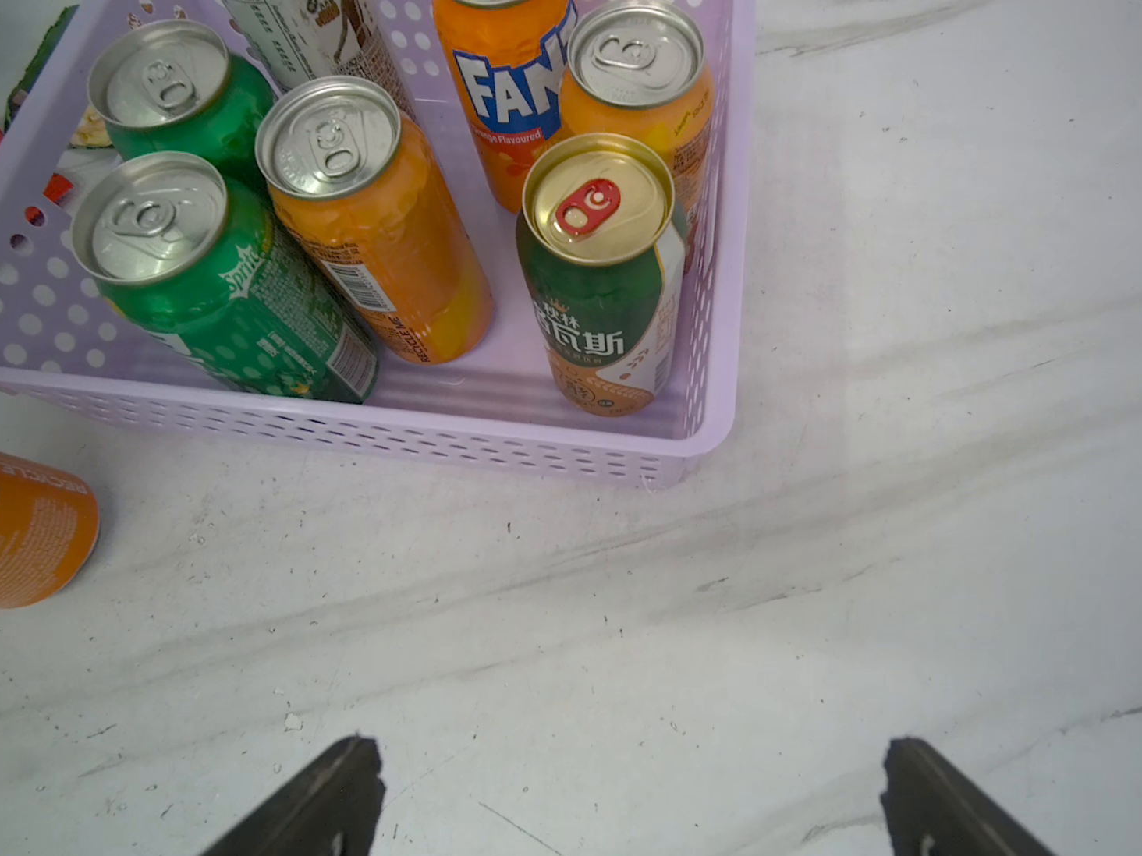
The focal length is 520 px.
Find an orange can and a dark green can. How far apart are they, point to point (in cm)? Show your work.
Orange can: at (363, 203), depth ≈ 19.4 cm
Dark green can: at (196, 264), depth ≈ 18.3 cm
Difference in the image plane ≈ 5.9 cm
Depth difference = 19.4 - 18.3 = 1.1 cm
Total distance = sqrt(difference in the image plane^2 + depth difference^2) = sqrt(5.9^2 + 1.1^2) = 6.0 cm
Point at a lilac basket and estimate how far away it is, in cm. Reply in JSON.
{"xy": [15, 348], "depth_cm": 24.3}
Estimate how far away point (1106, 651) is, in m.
0.251
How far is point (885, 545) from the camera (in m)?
0.266
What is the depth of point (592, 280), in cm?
18.5
